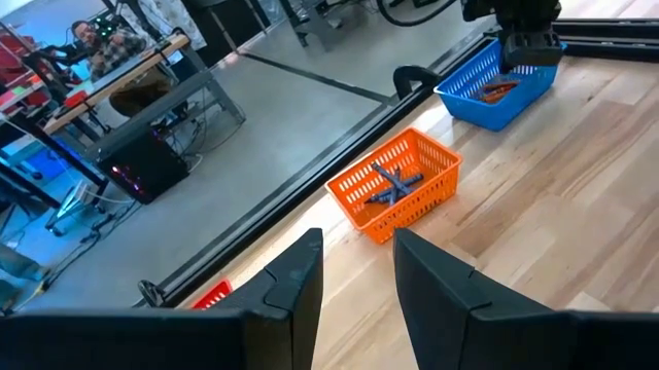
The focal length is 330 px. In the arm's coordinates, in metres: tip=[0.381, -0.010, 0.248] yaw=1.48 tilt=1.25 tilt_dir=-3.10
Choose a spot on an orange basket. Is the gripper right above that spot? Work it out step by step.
Orange basket: pixel (413, 153)
Going straight down, the gripper lands: below the picture
Error right in the picture ≈ 0.027 m
Error up in the picture ≈ 0.340 m
Picture right, in the arm's axes = (cos(yaw), sin(yaw)) = (cos(1.48), sin(1.48)) = (0.091, 0.996)
Picture up, in the arm's axes = (-sin(yaw), cos(yaw)) = (-0.996, 0.091)
Move = error right * picture right + error up * picture up = 0.027 * (0.091, 0.996) + 0.340 * (-0.996, 0.091) = (-0.336, 0.058) m
Target = tip + move = (0.381, -0.010) + (-0.336, 0.058) = (0.045, 0.048) m
Length of the move = sqrt((-0.336)^2 + 0.058^2) = 0.341 m
Lined up (within 0.02 m)? 0.341 >= 0.02, so no
